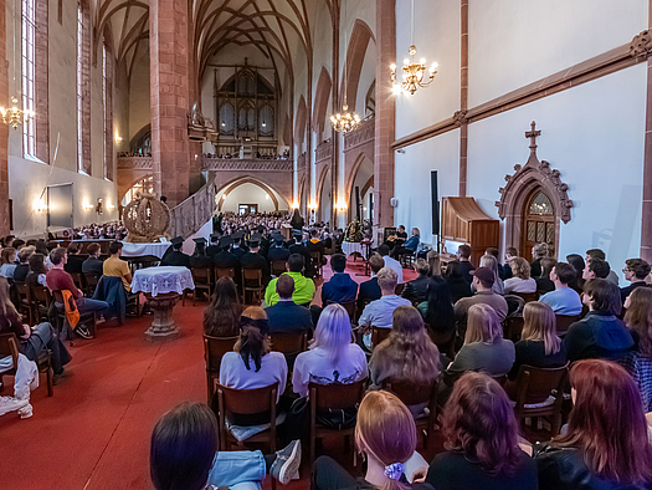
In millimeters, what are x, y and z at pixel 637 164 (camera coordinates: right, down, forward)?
(4157, -1077, 6382)

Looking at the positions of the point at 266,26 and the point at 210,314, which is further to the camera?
the point at 266,26

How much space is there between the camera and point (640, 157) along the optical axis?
6.34 metres

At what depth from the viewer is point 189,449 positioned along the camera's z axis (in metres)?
1.28

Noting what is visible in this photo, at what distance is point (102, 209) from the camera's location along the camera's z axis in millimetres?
21450

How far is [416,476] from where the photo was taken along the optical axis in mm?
1893

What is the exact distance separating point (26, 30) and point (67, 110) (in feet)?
12.3

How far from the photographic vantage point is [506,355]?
2.97 meters

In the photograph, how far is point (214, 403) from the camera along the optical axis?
3076 millimetres

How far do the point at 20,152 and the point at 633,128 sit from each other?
1415 cm

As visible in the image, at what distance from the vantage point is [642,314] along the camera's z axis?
2964 millimetres

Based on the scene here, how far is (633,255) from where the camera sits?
642 cm

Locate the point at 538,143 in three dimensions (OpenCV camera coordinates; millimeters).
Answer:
(3805, -1832, 8421)

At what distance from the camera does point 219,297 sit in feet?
12.1

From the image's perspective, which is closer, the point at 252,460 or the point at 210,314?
the point at 252,460

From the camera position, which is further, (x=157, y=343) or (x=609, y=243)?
(x=609, y=243)

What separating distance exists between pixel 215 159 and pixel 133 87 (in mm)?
7583

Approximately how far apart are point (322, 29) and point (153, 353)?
71.7 ft

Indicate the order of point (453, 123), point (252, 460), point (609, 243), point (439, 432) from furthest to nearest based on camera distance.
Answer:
point (453, 123) > point (609, 243) > point (439, 432) > point (252, 460)

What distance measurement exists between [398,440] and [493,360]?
5.58 feet

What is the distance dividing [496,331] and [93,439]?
3016mm

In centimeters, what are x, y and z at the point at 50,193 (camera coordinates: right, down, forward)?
(-906, -170, 1381)

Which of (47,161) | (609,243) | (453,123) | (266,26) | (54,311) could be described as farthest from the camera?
(266,26)
